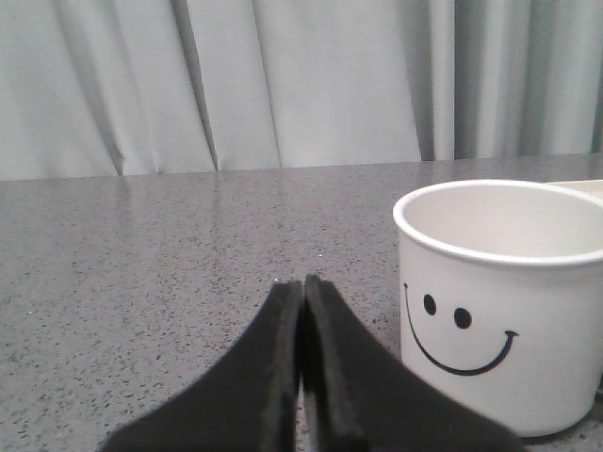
Measured point to point, the white mug at (505, 306) and the surface at (452, 96) are 18.4 inches apart.
Measured from the camera, the farther of the white mug at (505, 306) and the surface at (498, 166) is the surface at (498, 166).
The estimated depth of the surface at (156, 349) from the camera is 10.3 inches.
The distance between the lens and the surface at (393, 421) is 2.4 inches.
Of the surface at (448, 392) and the surface at (452, 96), the camera is closer to the surface at (448, 392).
Looking through the camera, the surface at (258, 324) is about 3.7 inches away.
A straight line from the surface at (498, 166) to the surface at (156, 349) would be 18.0 inches long.
